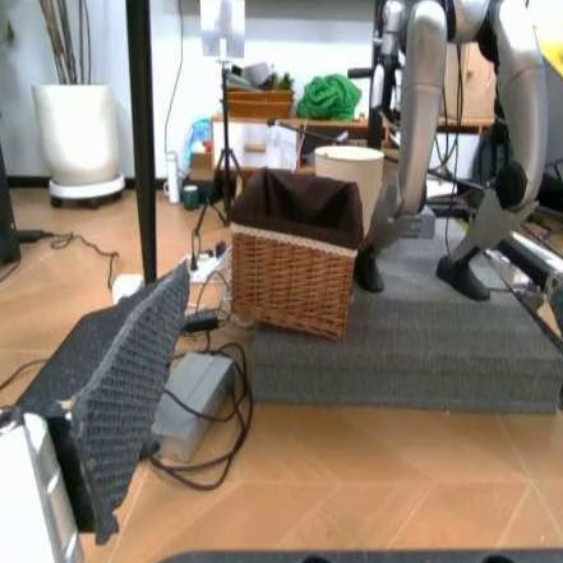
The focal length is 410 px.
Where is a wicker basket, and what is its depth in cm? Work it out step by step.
Location: (291, 280)
Edge pixels: (232, 270), (349, 295)
Apparent size = sqrt((349 - 232)**2 + (295 - 270)**2) = 120 px
True size ~ 29.0 cm
Distance from the camera = focal length * true size / apparent size = 410 * 29.0 / 120 = 99.1 cm
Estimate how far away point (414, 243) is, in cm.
162.9
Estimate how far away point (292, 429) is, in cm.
95.4
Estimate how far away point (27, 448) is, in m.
0.062
